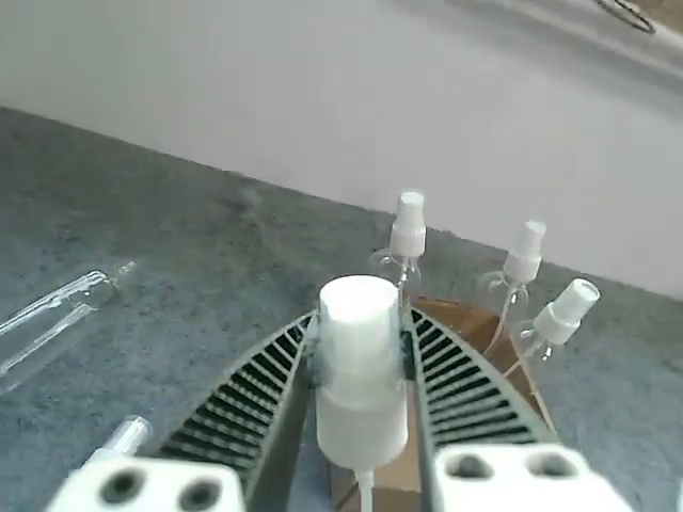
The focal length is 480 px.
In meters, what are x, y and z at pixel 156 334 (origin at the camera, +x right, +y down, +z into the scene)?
(-0.126, 0.054, 0.330)

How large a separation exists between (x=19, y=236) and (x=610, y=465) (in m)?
0.479

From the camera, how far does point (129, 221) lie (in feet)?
1.323

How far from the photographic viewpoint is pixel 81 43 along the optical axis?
42.1cm

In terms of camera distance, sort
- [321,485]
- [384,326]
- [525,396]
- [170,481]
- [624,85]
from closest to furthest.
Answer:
1. [170,481]
2. [384,326]
3. [321,485]
4. [525,396]
5. [624,85]

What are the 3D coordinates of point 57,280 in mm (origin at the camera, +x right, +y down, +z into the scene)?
(-198, 17, 337)

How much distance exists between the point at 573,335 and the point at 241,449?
0.476 m

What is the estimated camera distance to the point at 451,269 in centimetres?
49.9

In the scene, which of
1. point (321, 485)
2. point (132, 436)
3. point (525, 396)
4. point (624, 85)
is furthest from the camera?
point (624, 85)

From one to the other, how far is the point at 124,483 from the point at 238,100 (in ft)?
1.395

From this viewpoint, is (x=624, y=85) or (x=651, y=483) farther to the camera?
(x=624, y=85)

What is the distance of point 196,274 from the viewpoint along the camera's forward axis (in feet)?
1.257

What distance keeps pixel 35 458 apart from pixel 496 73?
0.446 metres

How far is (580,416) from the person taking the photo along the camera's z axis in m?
0.403

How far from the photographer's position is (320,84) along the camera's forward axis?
444 mm

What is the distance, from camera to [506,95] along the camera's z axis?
17.72 inches

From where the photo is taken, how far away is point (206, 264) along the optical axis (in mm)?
395

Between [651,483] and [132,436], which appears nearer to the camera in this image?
[132,436]

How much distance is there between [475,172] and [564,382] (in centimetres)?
21.9

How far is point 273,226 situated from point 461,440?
1.289 ft

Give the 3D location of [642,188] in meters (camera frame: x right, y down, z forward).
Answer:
(0.319, -0.071, 0.511)

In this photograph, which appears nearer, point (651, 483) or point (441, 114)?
point (651, 483)

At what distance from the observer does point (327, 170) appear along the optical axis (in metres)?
0.497
